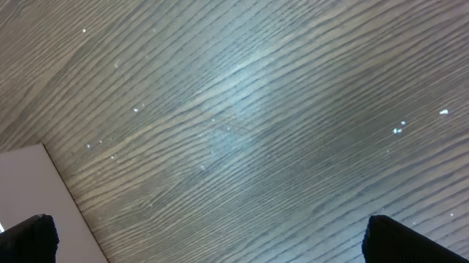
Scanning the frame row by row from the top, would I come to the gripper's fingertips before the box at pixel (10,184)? no
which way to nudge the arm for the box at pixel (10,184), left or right left
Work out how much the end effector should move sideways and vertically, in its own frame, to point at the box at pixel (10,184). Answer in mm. left 200, down 129
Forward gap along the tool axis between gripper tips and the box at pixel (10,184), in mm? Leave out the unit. 195
